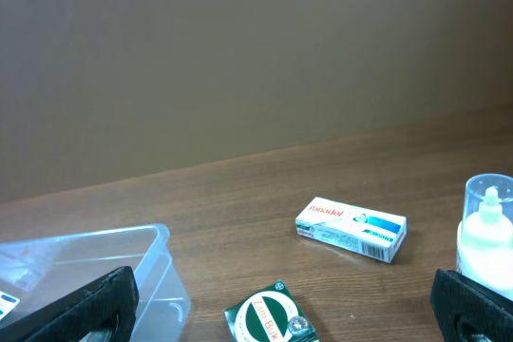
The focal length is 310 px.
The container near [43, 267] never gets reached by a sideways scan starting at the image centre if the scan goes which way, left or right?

Right.

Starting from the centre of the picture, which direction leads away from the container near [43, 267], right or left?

Right.

